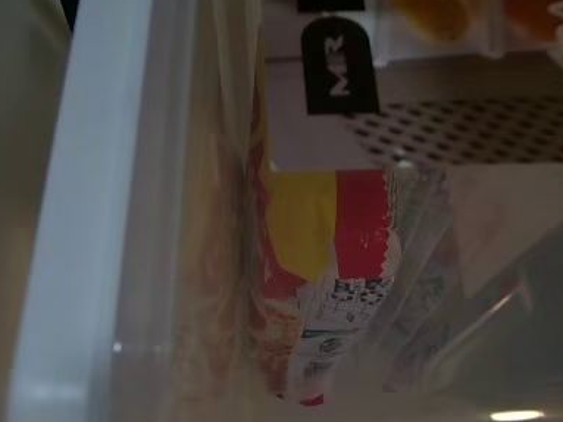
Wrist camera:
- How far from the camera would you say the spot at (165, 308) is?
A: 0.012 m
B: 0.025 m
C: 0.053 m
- C
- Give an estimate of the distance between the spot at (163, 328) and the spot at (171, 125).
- 0.019 m.
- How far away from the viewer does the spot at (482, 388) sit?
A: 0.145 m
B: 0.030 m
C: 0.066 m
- C
